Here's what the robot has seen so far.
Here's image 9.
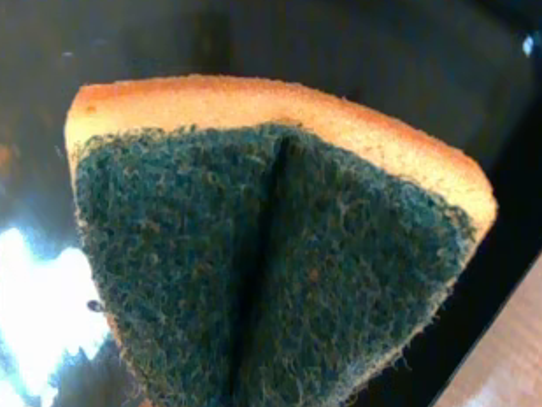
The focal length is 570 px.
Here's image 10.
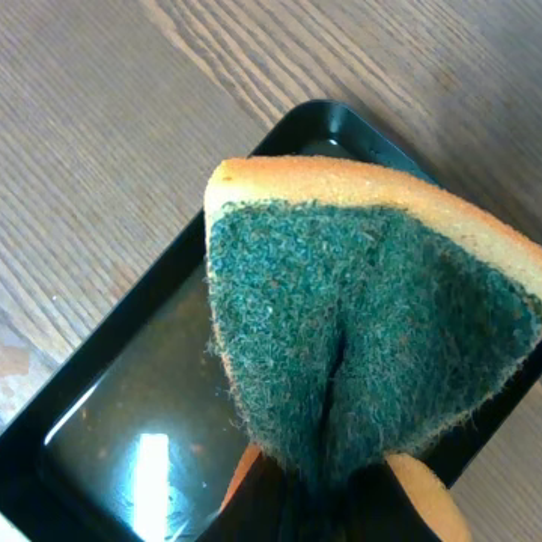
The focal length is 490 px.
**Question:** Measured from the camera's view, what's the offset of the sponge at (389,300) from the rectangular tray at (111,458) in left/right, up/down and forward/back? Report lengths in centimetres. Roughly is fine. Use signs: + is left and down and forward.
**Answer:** [-13, -10, -21]

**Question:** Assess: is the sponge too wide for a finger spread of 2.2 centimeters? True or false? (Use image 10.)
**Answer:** true

